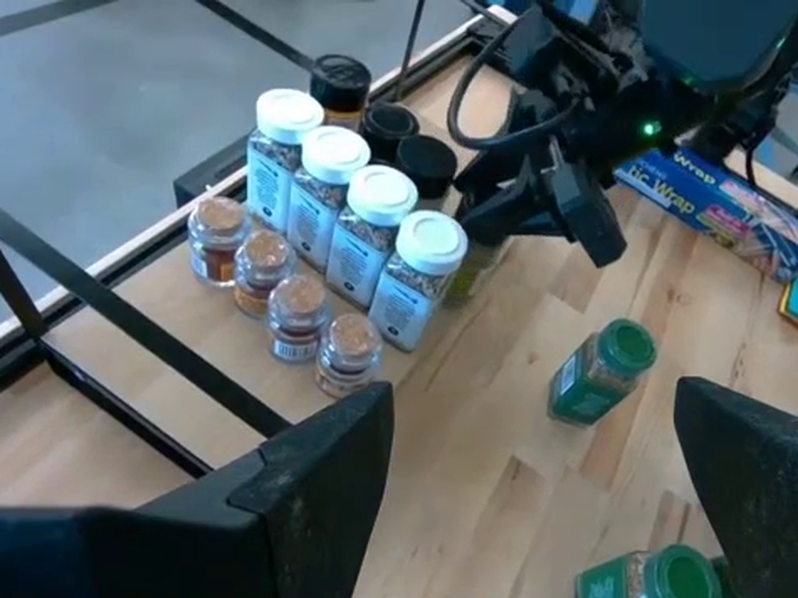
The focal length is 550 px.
If the green-lidded jar at (x=597, y=378) shifted slightly right in the frame, would the horizontal distance between the green-lidded jar at (x=597, y=378) and the white-labelled jar at (x=432, y=241) shrink?

No.

If things can only be pushed leftward in the camera's view, which of the white-topped jar at (x=383, y=195) or the green-lidded jar at (x=597, y=378) should be pushed to widen the gap between them?

The white-topped jar.

